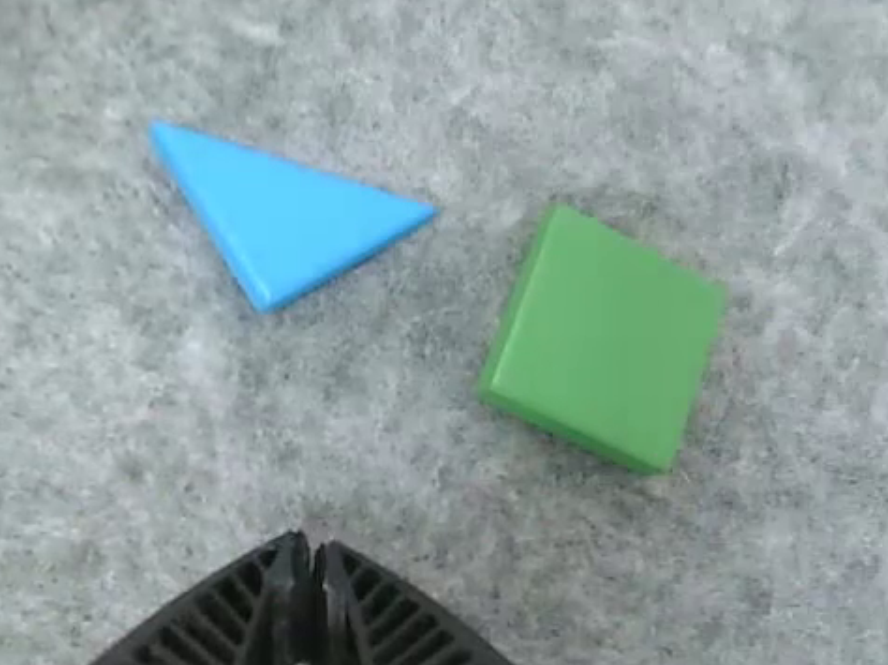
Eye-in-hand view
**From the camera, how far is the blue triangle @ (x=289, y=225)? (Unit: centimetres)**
13.6 cm

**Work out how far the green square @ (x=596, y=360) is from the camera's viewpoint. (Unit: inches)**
5.6 in

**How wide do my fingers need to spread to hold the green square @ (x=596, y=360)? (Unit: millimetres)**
36 mm

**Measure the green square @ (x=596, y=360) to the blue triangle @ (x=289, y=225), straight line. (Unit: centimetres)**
5.6 cm

